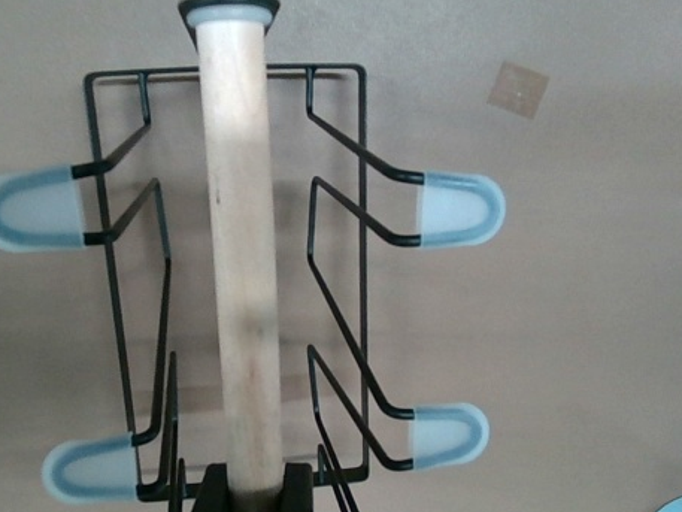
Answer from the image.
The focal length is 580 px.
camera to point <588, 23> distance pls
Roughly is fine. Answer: approx. 323 millimetres
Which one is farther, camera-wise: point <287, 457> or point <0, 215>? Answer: point <287, 457>
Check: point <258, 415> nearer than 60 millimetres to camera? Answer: no
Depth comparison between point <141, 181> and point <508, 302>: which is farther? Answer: point <508, 302>
